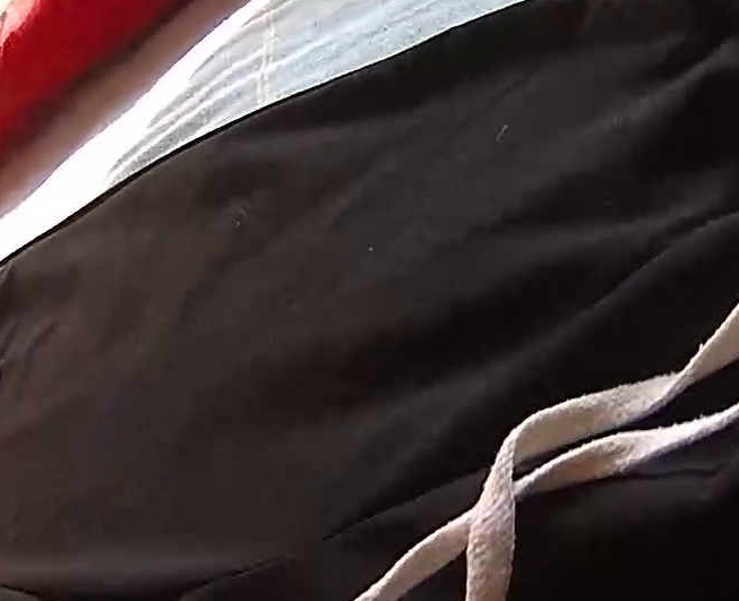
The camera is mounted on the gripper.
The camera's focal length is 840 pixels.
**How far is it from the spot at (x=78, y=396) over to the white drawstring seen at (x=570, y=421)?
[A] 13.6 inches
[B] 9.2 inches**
[B]

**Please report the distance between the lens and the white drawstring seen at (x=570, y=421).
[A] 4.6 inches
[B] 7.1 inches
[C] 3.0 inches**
[B]

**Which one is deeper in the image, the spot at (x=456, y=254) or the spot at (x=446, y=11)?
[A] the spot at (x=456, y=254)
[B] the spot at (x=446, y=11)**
[B]

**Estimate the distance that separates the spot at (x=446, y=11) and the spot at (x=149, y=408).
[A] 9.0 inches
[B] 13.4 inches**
[A]

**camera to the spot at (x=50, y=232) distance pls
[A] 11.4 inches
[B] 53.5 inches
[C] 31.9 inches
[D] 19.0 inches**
[D]

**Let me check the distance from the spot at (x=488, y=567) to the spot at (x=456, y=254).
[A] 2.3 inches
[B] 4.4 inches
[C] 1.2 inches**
[B]

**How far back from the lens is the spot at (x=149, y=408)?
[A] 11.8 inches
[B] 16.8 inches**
[A]

